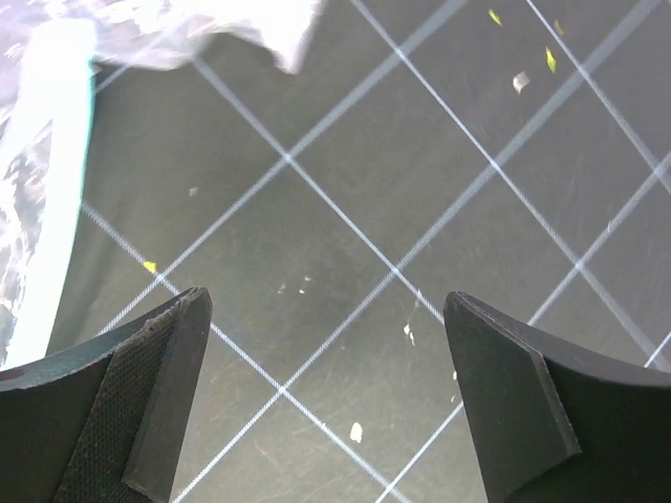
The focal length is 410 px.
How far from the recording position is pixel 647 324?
1.070 feet

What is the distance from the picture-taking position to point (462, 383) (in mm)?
130

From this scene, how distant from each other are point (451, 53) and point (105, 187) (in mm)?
245

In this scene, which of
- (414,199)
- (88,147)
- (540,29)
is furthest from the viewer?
(540,29)

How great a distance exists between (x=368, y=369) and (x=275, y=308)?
2.96 inches

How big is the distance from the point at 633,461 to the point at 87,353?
10.5cm

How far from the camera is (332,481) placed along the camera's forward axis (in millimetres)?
270

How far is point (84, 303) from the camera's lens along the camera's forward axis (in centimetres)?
23.8

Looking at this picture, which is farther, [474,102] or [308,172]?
[474,102]

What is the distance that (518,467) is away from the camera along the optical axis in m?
0.093

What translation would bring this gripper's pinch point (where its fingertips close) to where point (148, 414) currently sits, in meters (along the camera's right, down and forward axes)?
(-0.042, 0.021, -0.051)

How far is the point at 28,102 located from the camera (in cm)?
19.5

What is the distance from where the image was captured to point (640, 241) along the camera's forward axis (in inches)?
12.77

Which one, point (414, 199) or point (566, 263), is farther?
point (566, 263)

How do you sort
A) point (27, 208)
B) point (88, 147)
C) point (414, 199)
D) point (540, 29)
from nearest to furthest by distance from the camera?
point (27, 208), point (88, 147), point (414, 199), point (540, 29)

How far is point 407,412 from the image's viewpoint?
0.282 meters

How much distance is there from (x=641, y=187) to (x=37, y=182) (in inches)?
16.19

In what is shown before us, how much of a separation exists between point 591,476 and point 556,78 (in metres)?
0.317

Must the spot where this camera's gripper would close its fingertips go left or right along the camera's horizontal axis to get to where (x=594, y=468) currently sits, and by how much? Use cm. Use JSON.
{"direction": "right", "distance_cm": 4.7}

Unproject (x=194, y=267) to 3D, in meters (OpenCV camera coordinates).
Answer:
(-0.087, 0.009, 0.252)

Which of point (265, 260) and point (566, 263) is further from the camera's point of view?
point (566, 263)

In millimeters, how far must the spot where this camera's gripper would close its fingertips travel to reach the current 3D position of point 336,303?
122

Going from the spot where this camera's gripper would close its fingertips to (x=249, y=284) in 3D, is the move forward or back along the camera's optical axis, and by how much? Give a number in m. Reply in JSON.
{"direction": "forward", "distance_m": 0.109}

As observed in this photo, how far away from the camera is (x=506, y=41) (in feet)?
0.980

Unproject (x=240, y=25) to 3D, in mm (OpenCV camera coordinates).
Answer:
(-61, -144, 258)

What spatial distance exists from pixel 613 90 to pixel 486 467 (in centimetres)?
33.0

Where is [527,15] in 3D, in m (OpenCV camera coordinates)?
(0.142, -0.177, 0.303)
